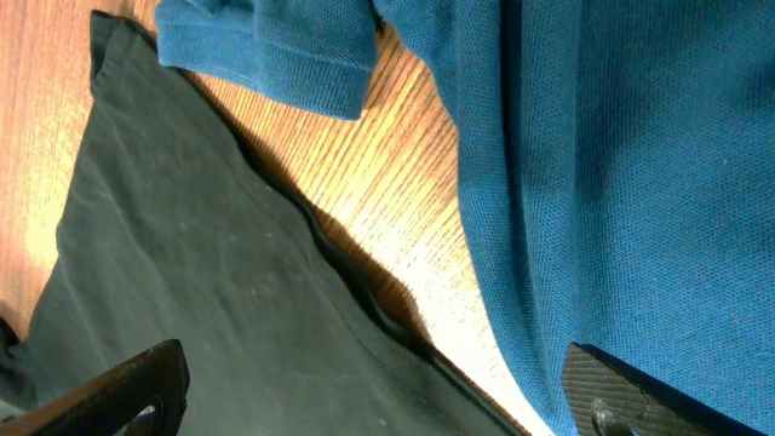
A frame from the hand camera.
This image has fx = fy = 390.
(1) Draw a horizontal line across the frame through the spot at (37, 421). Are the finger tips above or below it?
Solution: Above
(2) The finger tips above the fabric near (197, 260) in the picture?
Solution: Nope
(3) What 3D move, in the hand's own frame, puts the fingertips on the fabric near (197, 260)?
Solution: Left 10.9 cm; down 4.7 cm; forward 12.4 cm
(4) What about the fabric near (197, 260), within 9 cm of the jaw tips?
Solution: Nope
